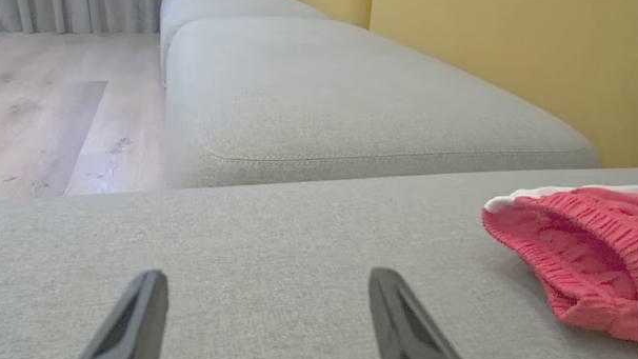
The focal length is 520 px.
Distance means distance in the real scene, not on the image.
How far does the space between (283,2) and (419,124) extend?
147.5 centimetres

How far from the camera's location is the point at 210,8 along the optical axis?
174.6 centimetres

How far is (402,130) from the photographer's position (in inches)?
26.31

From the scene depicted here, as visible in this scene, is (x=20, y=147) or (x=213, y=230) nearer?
(x=213, y=230)

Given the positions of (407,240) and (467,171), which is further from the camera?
(467,171)

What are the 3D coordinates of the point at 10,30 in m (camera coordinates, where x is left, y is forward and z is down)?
(1.963, 3.212, -0.960)

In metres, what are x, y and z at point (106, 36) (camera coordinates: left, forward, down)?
(1.320, 3.219, -0.893)

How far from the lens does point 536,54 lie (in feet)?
3.047

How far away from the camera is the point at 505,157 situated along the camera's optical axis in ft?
2.243

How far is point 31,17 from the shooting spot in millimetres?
3230

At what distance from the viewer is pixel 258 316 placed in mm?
243

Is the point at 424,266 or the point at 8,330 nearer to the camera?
the point at 8,330

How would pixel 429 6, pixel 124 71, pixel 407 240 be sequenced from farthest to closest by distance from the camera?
pixel 124 71 > pixel 429 6 > pixel 407 240

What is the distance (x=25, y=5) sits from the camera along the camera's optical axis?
3.195m

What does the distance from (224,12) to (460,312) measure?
1578 mm

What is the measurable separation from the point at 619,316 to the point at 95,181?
4.115 ft

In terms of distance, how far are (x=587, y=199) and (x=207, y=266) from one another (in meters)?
0.198

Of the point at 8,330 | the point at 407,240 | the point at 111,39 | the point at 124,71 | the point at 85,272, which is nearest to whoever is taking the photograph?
the point at 8,330

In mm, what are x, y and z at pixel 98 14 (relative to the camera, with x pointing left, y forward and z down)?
(1422, 3340, -1068)

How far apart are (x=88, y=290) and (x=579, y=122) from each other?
0.778m

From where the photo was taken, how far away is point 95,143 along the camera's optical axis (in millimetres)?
1517

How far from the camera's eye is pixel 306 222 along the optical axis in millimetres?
345

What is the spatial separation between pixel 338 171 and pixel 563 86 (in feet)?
1.477
